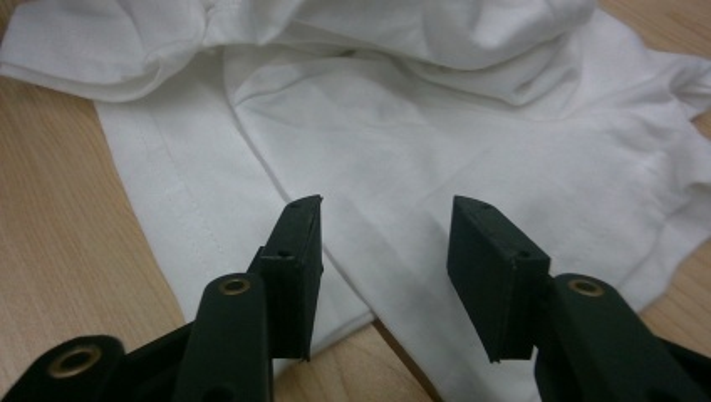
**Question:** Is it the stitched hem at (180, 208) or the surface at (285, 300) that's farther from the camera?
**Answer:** It would be the stitched hem at (180, 208).

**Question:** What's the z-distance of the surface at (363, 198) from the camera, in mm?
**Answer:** Roughly 114 mm from the viewpoint.

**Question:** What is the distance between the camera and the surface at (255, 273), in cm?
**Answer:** Estimated at 6.9 cm.

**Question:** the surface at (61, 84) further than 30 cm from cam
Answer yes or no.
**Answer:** No.

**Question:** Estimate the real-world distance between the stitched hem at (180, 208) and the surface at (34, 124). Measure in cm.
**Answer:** It comes to 8.7 cm.

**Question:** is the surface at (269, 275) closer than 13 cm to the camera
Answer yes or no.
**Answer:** Yes.

